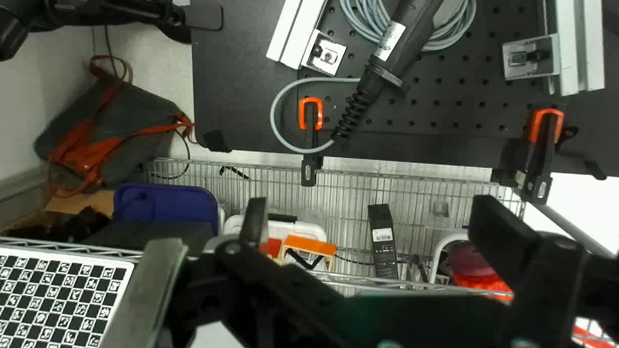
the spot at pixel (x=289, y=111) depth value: 48.4 centimetres
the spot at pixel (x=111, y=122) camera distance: 122.2 centimetres
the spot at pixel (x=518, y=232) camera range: 12.8 centimetres
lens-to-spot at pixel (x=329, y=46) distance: 44.8 centimetres
